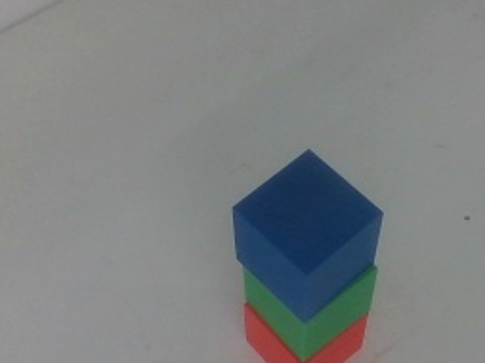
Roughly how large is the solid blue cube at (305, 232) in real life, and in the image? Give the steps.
True span ≈ 6.5 cm
Edge pixels: (260, 278), (353, 185)
Span in pixels = √((353 - 260)² + (278 - 185)²) = 132 px
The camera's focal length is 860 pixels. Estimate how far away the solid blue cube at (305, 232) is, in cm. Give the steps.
Distance from the camera = focal length · true span / span in pixels = 860 · 6.5 / 132 = 42.3 cm
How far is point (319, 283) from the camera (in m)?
0.402
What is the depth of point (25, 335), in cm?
54.1
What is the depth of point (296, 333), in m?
0.443
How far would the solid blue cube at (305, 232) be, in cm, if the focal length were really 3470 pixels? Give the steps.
Distance from the camera = focal length · true span / span in pixels = 3470 · 6.5 / 132 = 170.9 cm
